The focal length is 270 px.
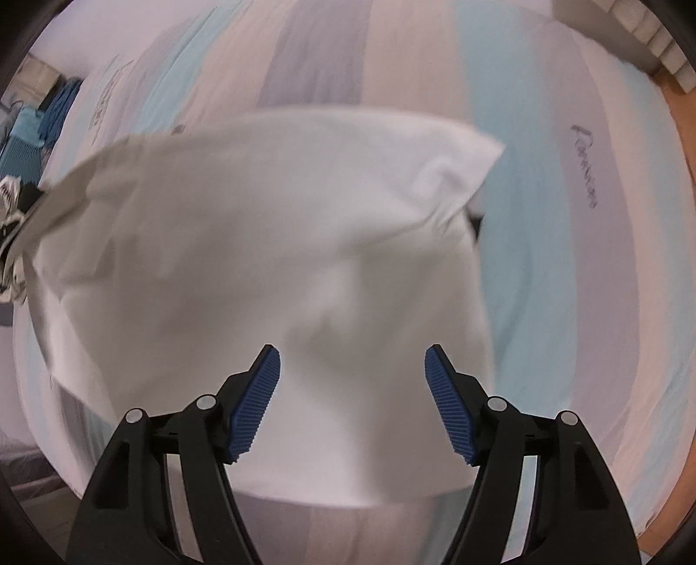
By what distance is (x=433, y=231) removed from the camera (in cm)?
20.6

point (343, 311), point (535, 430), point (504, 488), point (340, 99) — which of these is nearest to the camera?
point (504, 488)

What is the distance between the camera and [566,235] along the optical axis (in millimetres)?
217

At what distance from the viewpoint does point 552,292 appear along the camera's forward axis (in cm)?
21.1

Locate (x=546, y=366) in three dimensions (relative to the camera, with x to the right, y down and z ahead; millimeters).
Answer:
(180, 78, 199)

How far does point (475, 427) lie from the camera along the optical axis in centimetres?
6.4

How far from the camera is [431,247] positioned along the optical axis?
20.4cm

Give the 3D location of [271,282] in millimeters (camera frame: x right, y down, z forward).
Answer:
(-63, -1, 195)

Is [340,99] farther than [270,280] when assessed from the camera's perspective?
Yes

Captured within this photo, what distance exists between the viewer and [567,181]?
22.4 centimetres

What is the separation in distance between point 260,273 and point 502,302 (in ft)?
0.676

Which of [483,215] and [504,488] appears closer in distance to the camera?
[504,488]

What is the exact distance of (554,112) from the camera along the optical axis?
0.231m

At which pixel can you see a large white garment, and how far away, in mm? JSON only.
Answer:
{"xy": [270, 244], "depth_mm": 197}

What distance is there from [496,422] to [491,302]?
17.5 centimetres

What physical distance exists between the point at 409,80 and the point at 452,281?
245 millimetres

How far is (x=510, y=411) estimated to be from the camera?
0.213 feet

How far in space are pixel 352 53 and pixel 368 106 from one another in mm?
111
